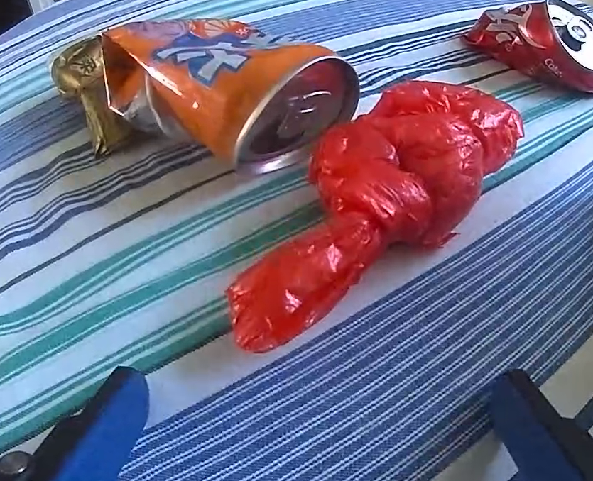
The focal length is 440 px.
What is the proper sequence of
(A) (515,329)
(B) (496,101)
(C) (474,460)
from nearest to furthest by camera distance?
(C) (474,460), (A) (515,329), (B) (496,101)

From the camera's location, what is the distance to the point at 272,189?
148mm

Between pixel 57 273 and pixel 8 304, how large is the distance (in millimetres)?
21

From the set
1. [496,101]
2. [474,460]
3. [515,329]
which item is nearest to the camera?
[474,460]

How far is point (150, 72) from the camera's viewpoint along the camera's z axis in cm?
13.2

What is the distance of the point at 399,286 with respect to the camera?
123 mm

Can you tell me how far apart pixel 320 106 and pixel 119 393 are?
0.108m

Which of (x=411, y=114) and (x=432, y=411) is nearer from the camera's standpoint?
(x=432, y=411)

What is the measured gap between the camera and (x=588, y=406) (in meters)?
0.095

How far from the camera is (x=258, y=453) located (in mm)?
97

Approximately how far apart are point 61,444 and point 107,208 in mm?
93

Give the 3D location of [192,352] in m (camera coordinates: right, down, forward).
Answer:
(-0.028, 0.030, 0.113)

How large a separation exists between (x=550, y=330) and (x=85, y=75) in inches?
8.29

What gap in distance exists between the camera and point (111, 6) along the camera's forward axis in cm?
27.4

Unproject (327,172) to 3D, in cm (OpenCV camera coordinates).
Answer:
(0.9, -1.9, 11.9)

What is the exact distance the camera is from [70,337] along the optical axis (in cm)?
11.6

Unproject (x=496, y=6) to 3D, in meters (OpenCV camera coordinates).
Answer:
(0.144, -0.172, 0.258)

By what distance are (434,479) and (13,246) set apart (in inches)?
6.19

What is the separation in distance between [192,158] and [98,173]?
0.039 metres

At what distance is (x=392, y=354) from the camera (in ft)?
0.364

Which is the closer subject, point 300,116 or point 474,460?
point 474,460

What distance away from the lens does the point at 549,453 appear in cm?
7.0

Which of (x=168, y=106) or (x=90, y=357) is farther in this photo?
(x=168, y=106)
